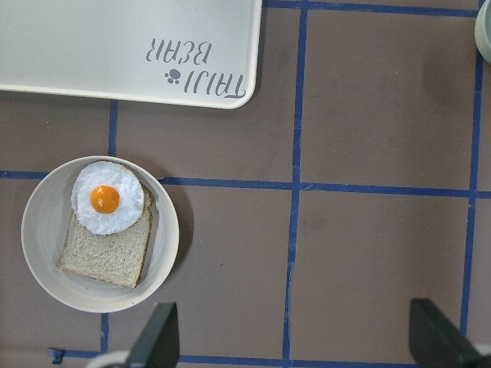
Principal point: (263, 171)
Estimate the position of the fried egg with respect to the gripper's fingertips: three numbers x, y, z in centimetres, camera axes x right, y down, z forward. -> -20.4, -3.3, 31.2
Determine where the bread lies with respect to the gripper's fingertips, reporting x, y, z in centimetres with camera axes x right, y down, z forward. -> -20.6, 5.3, 32.8
